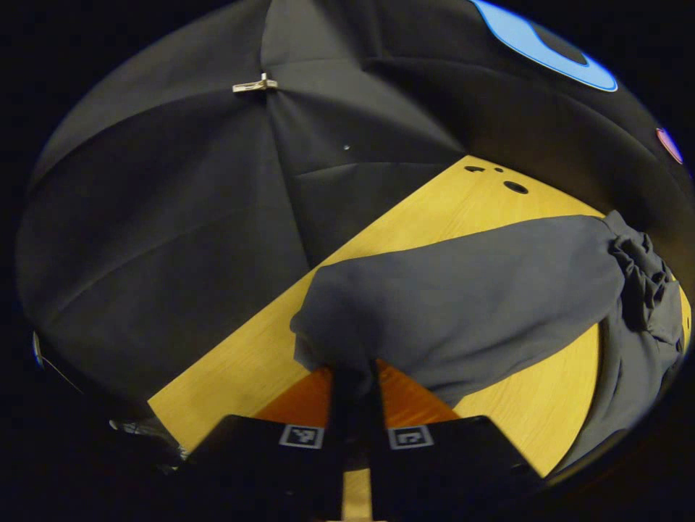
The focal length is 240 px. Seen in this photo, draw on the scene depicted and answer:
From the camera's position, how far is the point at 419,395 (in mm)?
90

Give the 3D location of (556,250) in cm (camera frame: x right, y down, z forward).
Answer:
(24.7, -1.7, 19.3)

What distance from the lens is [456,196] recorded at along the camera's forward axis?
0.309 metres

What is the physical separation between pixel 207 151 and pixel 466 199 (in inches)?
19.15

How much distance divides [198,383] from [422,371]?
179mm

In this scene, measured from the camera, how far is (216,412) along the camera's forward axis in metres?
0.118

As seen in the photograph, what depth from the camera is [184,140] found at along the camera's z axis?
1.017 ft

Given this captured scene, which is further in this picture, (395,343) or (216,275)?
(216,275)

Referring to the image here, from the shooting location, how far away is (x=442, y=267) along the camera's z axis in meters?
0.196

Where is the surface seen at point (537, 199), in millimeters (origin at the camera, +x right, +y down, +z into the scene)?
(340, -131, 301)

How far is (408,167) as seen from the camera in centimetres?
49.6

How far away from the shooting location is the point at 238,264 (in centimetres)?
53.5

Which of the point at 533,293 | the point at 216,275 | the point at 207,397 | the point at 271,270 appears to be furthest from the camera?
the point at 271,270

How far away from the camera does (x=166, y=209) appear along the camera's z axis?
0.359m

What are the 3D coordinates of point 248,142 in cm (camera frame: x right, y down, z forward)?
(-21.2, -28.6, 40.2)

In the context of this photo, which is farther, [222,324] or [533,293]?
[222,324]

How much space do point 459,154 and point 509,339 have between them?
505 mm

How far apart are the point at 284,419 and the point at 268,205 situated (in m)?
0.515

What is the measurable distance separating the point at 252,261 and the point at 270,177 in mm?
236

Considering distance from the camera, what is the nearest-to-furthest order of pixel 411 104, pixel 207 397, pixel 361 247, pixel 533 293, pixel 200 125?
pixel 207 397 < pixel 533 293 < pixel 361 247 < pixel 200 125 < pixel 411 104

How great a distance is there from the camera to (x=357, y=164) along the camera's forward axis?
48.9 centimetres

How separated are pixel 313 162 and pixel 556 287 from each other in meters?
0.509

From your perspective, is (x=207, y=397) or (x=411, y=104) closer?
(x=207, y=397)
